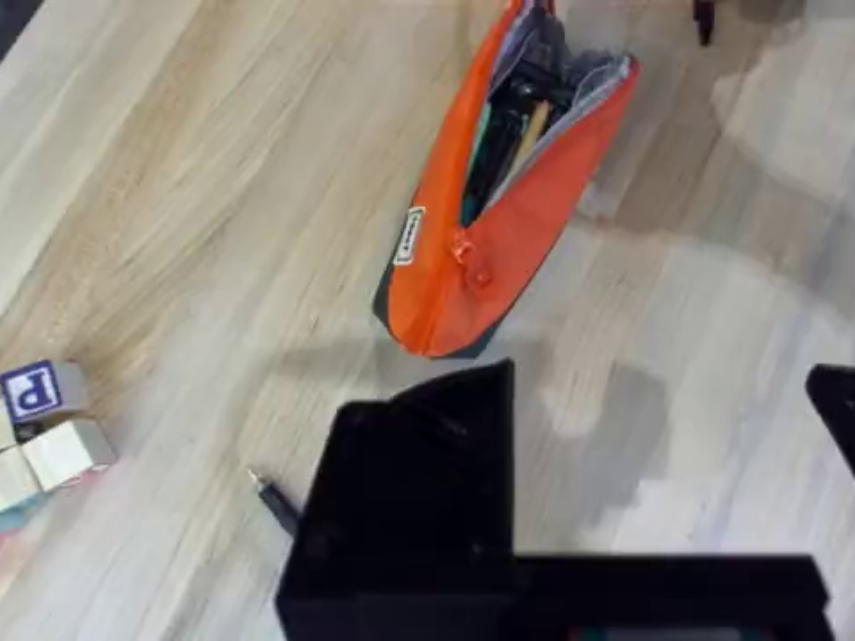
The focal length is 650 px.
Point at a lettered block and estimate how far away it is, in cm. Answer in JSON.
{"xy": [45, 385], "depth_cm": 37.2}
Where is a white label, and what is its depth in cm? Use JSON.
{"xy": [405, 251], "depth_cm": 39.1}
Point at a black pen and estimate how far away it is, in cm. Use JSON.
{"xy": [275, 499], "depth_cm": 39.9}
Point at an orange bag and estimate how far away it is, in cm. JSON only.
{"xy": [460, 273], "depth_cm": 34.8}
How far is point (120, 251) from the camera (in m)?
0.415
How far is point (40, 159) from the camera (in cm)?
41.7
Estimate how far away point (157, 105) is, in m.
0.430
